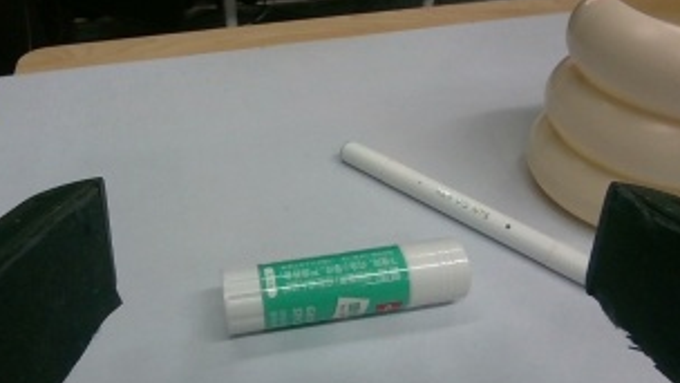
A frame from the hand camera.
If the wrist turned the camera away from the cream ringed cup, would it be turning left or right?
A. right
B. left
B
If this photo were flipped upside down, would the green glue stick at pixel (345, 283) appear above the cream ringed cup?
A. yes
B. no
A
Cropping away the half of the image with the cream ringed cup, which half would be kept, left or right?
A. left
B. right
A
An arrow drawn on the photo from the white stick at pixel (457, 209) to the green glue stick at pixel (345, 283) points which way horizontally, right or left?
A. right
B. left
B
